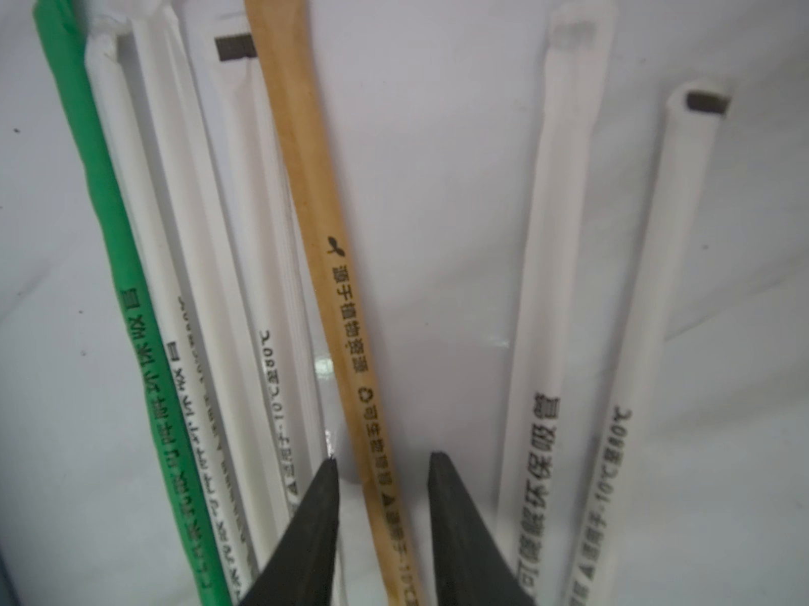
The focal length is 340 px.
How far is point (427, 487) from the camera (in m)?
0.097
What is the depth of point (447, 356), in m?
0.091
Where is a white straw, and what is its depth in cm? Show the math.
Pixel: (581, 21)
Endpoints: (521, 291), (572, 298)
Apparent size = sqrt((572 - 521)**2 + (298 - 291)**2) = 51 px
Real size ~ 1.2 cm
Depth = focal length * real size / apparent size = 340 * 1.2 / 51 = 8.0 cm
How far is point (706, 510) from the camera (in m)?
0.088
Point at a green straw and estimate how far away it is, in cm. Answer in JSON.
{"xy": [62, 41], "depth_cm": 8.5}
